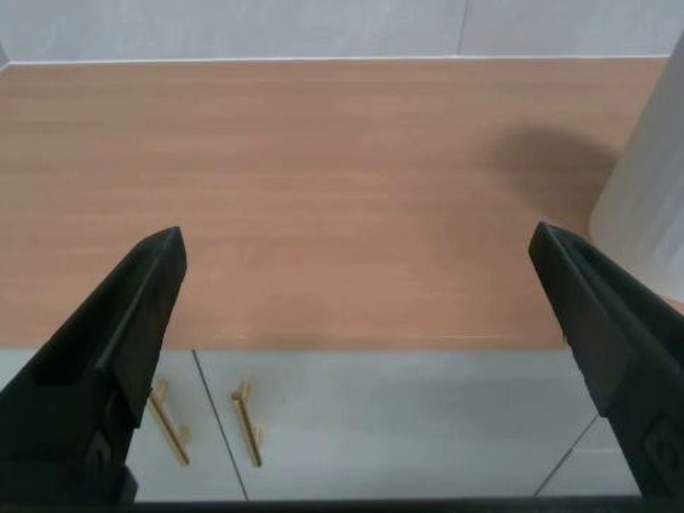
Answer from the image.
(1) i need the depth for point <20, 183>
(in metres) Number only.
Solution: 0.526
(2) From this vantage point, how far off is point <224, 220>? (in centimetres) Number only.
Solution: 48.0
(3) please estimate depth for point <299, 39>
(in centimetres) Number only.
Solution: 78.9
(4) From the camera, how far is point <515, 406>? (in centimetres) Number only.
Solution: 47.0
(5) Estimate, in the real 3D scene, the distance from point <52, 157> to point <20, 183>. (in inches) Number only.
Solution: 2.3
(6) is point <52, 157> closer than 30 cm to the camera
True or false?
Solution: False.
